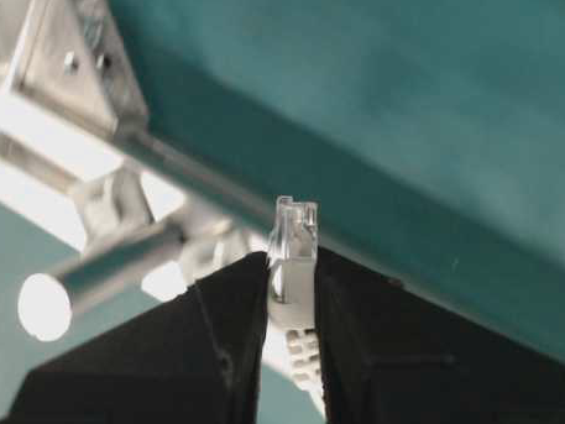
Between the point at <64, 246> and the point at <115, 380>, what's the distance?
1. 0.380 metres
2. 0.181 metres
2
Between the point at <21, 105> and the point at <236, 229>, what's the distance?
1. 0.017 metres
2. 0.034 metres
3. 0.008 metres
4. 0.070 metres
4
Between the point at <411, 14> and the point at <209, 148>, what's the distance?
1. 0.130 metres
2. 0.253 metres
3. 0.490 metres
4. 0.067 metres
4
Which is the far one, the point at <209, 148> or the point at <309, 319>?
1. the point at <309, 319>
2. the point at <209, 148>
2
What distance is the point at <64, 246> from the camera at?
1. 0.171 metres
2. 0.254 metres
2
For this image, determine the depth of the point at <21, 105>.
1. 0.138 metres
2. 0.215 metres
2
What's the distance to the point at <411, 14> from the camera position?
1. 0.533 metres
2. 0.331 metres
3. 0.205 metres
3
